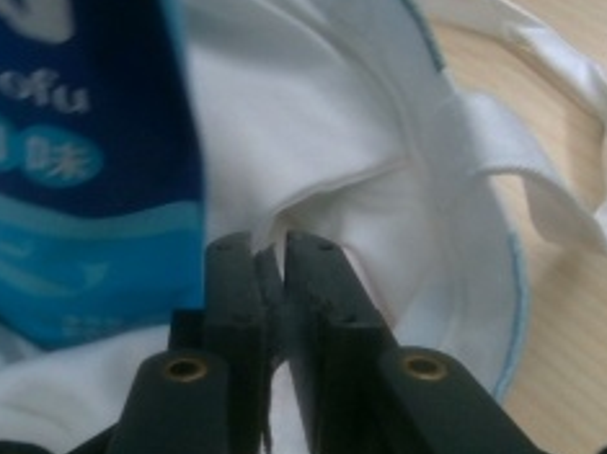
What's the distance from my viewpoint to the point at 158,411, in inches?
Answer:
Maybe 2.4 in.
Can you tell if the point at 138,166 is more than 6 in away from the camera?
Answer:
no
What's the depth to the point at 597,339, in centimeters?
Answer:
I'd say 22.2 cm.
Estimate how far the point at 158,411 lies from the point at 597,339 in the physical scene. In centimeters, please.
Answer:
About 20.3 cm, straight-line.
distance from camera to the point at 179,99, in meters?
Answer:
That's 0.101 m.
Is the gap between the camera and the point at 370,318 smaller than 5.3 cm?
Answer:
no
